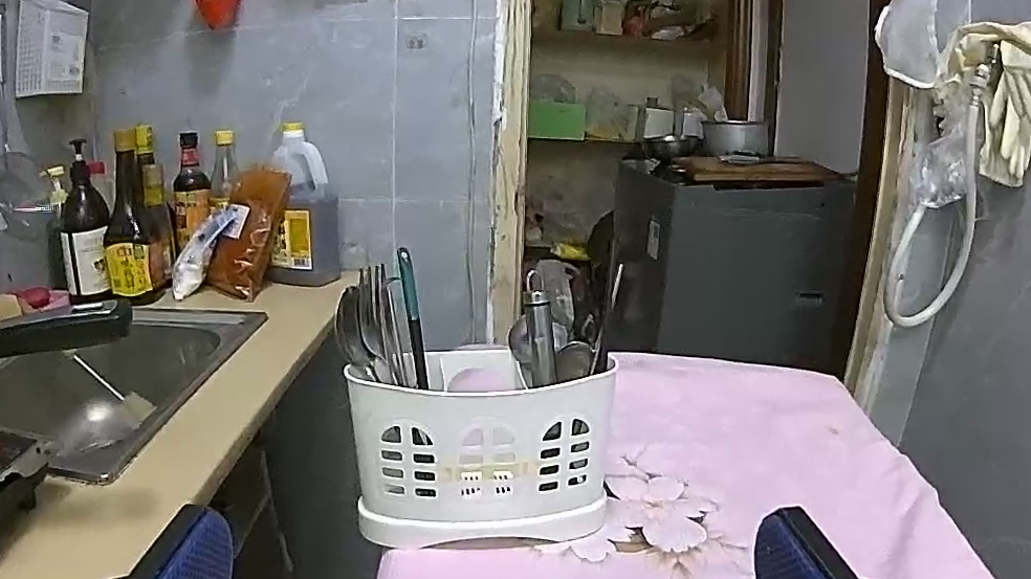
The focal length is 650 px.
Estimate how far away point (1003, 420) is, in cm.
80.3
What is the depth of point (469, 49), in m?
0.94
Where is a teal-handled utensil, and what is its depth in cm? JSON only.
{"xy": [413, 325], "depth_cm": 43.7}
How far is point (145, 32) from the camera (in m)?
0.92
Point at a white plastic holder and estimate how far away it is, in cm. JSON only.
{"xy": [448, 462], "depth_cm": 42.3}
